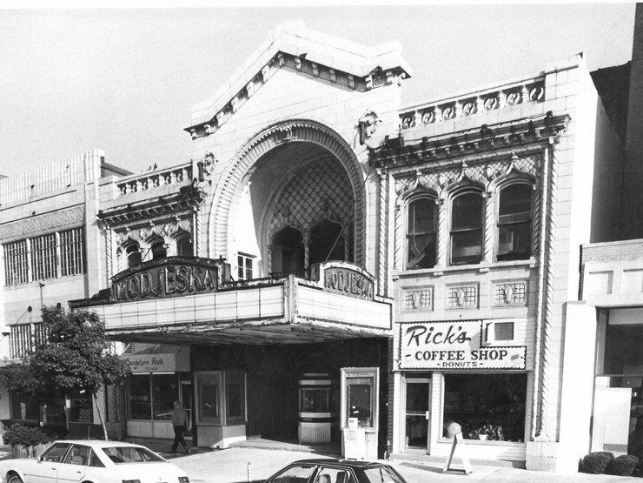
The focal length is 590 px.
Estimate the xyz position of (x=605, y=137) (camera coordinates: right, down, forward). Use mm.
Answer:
(8200, -3014, 17146)

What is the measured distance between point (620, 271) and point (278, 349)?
10824mm

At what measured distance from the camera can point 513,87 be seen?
606 inches

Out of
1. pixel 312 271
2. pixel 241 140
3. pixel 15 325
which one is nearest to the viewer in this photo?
pixel 312 271

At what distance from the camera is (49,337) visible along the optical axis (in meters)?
16.9

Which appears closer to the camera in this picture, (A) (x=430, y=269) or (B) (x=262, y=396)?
(A) (x=430, y=269)

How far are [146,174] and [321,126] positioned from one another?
7948mm

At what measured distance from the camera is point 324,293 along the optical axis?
573 inches

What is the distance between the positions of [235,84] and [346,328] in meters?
9.54

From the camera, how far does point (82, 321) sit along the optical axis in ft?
55.4

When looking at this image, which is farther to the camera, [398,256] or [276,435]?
[276,435]

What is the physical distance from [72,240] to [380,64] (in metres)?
15.4

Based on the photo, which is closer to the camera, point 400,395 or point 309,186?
point 400,395

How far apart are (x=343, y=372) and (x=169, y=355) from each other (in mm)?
7211

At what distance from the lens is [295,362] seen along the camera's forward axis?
778 inches

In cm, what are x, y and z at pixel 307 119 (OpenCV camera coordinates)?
(-45, -379, 1845)

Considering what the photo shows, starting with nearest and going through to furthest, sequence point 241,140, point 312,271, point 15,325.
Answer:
point 312,271 → point 241,140 → point 15,325

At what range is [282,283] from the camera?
13777 millimetres

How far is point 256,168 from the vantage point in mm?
20006

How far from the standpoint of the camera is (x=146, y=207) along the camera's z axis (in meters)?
21.9

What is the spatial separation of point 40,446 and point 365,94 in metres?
13.8

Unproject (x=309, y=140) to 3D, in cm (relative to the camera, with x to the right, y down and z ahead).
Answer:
(-37, -317, 1864)

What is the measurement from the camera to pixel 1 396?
2695 cm
